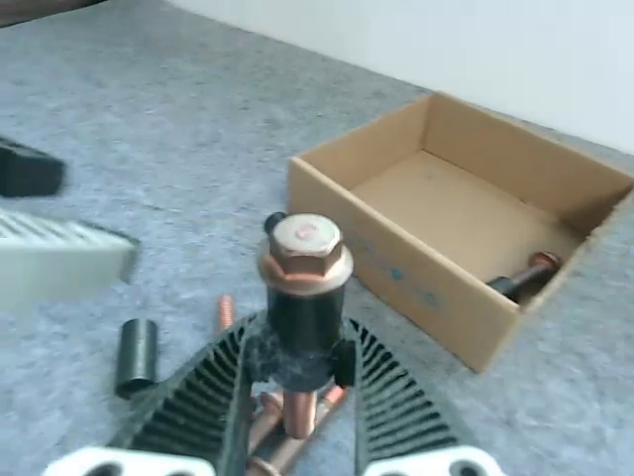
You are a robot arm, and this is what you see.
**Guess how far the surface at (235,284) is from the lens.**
about 25.6 centimetres

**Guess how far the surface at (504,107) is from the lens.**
about 43.4 centimetres

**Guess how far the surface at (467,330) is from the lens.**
about 21.1 centimetres

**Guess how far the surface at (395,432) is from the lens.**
about 8.5 centimetres

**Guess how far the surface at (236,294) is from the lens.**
about 25.1 centimetres

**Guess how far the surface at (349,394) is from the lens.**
about 21.0 centimetres

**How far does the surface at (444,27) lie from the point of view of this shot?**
about 42.7 centimetres

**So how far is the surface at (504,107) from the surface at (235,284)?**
about 32.4 centimetres

